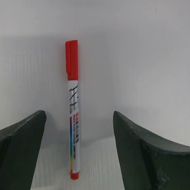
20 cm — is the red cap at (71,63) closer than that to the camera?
yes
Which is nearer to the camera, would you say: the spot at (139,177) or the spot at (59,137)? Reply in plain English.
It looks like the spot at (139,177) is nearer.
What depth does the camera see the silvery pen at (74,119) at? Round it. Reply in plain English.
Close to 15 cm.
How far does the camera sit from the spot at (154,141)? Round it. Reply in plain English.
Approximately 8 cm.
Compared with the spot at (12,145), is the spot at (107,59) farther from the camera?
yes
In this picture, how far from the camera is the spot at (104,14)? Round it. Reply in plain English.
Roughly 17 cm.
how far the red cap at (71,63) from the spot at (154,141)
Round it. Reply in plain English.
About 11 cm apart.
